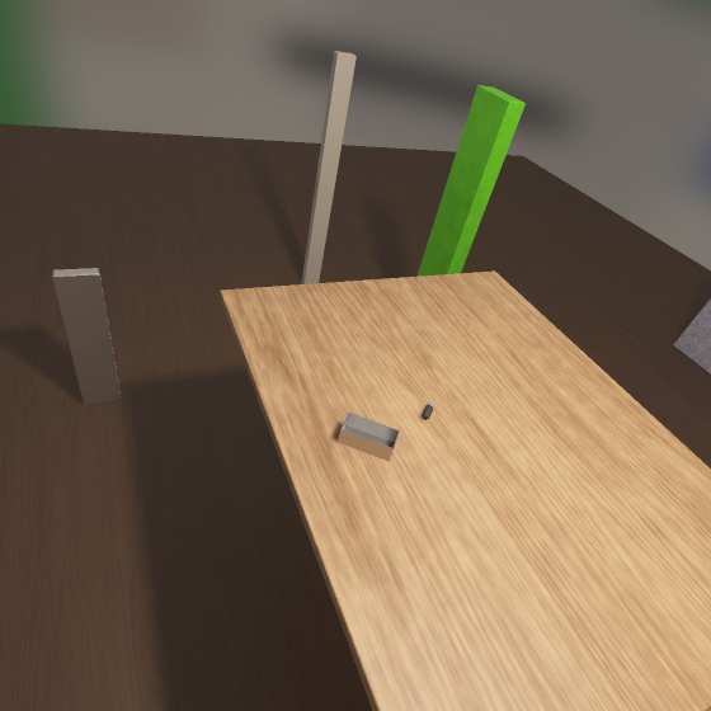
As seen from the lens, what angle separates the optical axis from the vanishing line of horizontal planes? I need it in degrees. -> 39°
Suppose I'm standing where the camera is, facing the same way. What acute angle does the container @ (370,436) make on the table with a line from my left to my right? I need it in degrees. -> 17°
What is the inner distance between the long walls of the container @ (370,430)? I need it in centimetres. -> 5.2cm
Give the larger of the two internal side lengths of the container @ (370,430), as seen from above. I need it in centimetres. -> 11.5cm
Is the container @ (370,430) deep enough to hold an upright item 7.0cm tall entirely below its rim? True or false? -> false
